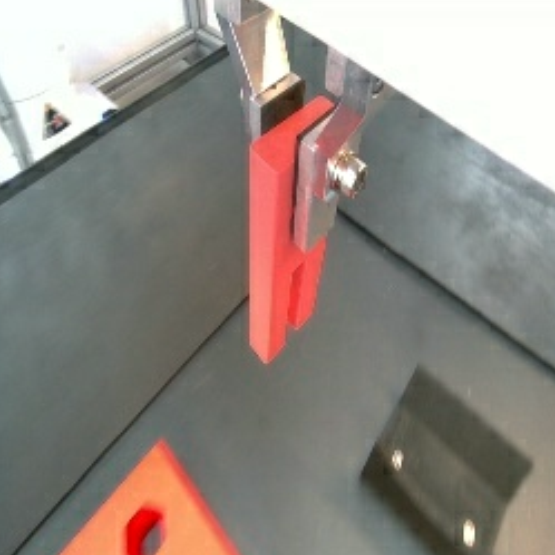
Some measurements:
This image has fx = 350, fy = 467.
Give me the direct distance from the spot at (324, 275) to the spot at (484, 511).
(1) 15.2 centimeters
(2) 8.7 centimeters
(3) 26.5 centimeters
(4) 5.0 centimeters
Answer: (3) 26.5 centimeters
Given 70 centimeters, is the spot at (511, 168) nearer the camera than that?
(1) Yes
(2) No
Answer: (1) Yes
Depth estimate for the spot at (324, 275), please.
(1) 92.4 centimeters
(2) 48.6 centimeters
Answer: (2) 48.6 centimeters
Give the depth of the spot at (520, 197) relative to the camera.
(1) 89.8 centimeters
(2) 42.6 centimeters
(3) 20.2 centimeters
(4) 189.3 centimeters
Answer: (2) 42.6 centimeters
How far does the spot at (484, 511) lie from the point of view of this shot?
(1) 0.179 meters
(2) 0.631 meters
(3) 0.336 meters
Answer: (3) 0.336 meters
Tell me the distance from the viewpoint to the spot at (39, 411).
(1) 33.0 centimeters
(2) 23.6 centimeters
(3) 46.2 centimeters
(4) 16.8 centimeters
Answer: (1) 33.0 centimeters
